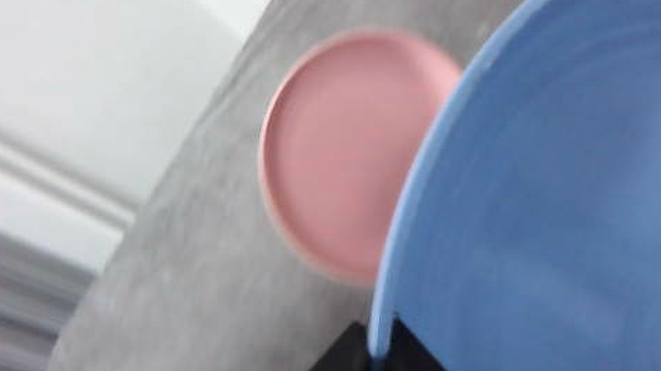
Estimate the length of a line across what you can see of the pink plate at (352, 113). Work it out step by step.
True size ≈ 18.3 cm
Opposite edges: (297, 250), (390, 31)
Size in pixels = √((390 − 297)² + (250 − 31)²) = 238 px
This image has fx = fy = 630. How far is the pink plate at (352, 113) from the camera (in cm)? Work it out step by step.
Depth = focal length × true size / size in pixels = 630 × 18.3 / 238 = 48.4 cm
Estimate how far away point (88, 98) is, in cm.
147.2
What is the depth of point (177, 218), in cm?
83.3
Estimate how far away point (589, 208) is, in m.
0.169
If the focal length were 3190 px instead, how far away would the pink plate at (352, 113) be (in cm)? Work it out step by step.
Depth = focal length × true size / size in pixels = 3190 × 18.3 / 238 = 245.3 cm
